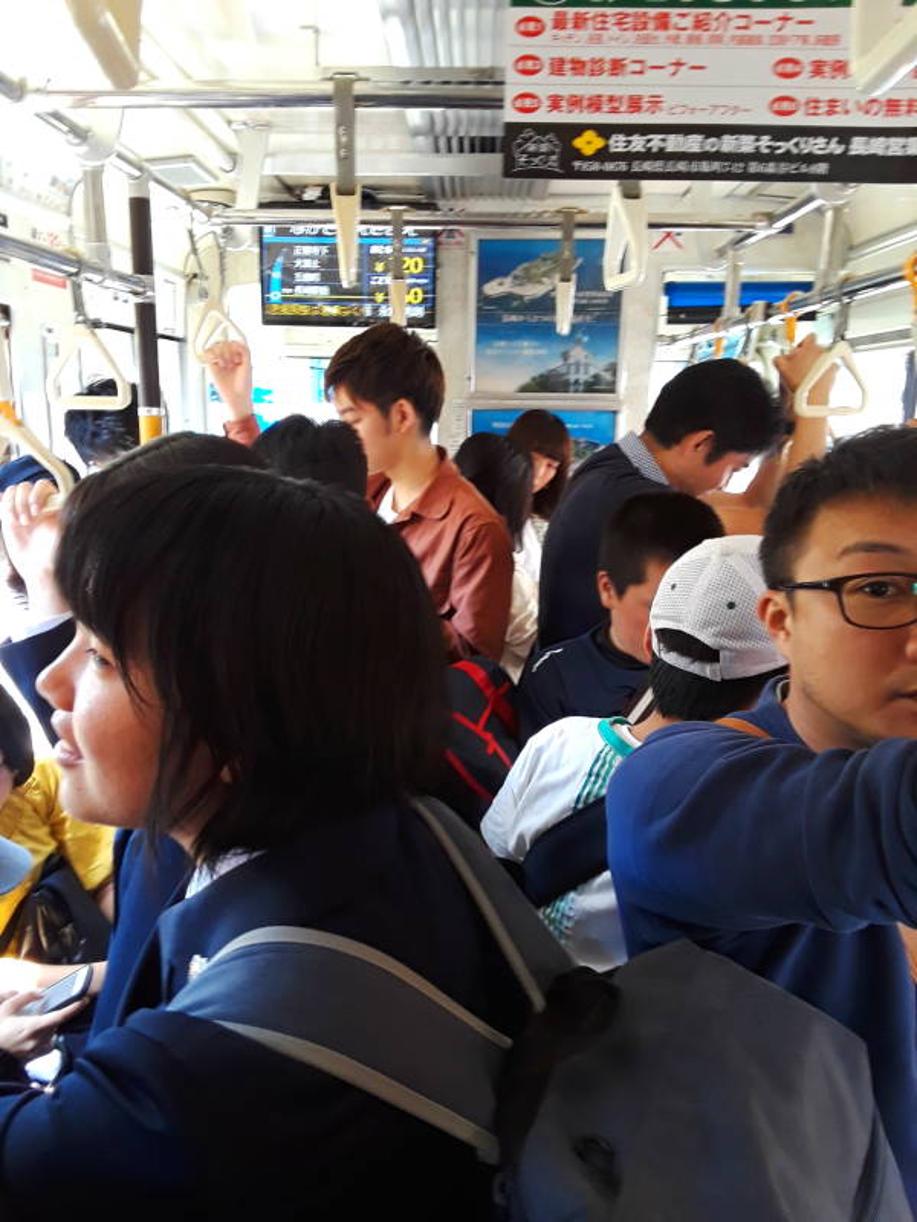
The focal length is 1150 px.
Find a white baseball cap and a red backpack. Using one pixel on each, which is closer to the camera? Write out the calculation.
White baseball cap: pixel (717, 610), depth ≈ 135.6 cm
Red backpack: pixel (479, 737), depth ≈ 174.5 cm
Depths: 135.6 < 174.5
Answer: white baseball cap
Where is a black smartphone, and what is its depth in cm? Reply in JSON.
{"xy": [61, 992], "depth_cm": 139.7}
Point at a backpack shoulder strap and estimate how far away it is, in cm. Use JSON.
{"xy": [336, 1033], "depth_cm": 82.5}
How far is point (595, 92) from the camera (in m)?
2.029
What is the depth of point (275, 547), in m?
0.936
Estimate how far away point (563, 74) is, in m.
2.007
